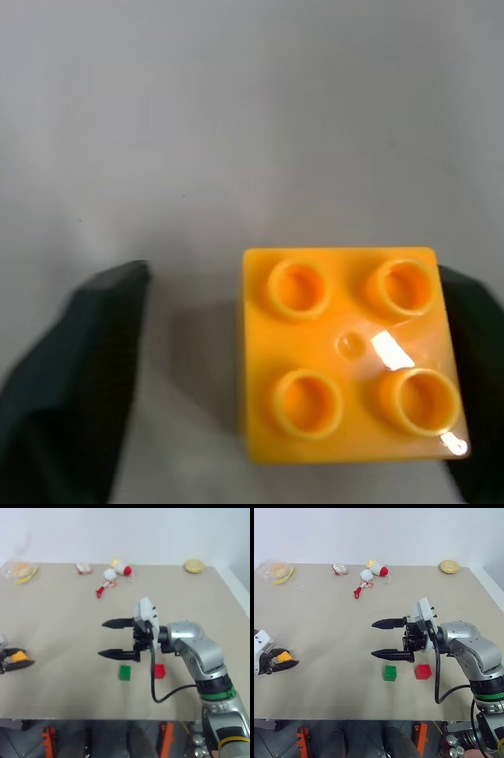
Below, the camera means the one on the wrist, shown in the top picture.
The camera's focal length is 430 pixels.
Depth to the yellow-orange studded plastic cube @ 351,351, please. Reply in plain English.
The depth is 2.8 inches.
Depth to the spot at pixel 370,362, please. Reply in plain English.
The depth is 2.8 inches.
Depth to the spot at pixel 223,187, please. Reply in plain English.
The depth is 4.4 inches.
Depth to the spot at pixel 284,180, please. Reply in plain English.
The depth is 4.5 inches.
